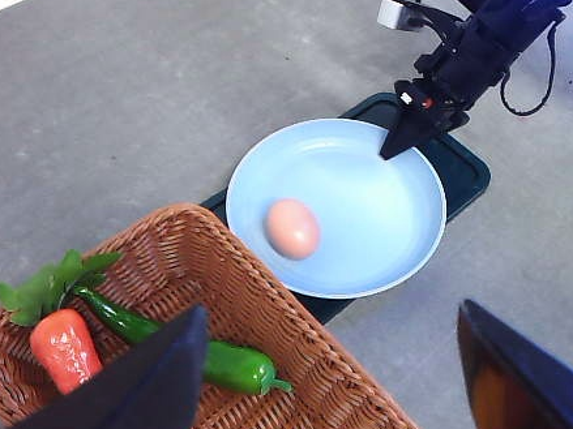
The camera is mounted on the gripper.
* **distance camera to the point at <417, 35>:** 729 mm
* **camera range to the point at <102, 142>:** 639 mm
* **the point at <552, 279> observed depth:** 534 mm
* **the point at <563, 373> z-depth:** 93 mm
* **the point at <336, 77> depth:** 689 mm
* **depth at the point at <140, 59>:** 712 mm
